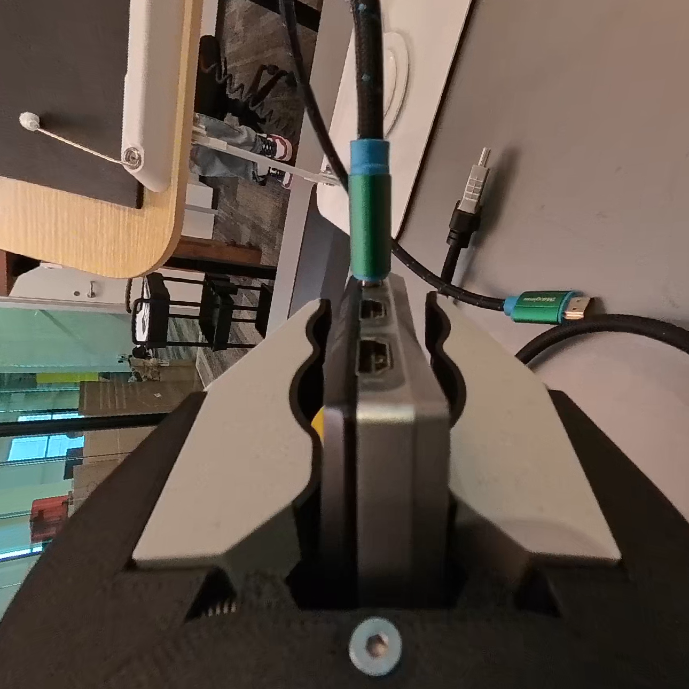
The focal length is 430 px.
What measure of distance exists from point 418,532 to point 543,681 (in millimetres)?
23

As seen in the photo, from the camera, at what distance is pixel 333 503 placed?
66 millimetres

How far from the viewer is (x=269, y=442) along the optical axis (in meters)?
0.08

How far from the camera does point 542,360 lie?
0.709 ft

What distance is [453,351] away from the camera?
0.339ft

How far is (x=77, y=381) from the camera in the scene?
464.0 centimetres

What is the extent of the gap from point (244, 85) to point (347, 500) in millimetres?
3738

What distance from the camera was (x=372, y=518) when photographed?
2.48 inches

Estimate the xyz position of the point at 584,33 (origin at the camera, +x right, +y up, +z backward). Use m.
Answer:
(0.118, 0.150, -0.201)

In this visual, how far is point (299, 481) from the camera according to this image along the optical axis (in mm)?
74

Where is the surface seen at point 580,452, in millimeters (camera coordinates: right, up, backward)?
(44, -20, -75)

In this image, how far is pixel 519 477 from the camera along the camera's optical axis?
71mm

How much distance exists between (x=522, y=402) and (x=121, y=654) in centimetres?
7.7

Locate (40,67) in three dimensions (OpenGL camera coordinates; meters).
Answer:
(-0.180, 0.166, -0.279)

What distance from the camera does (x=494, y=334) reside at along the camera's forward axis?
24.6 centimetres
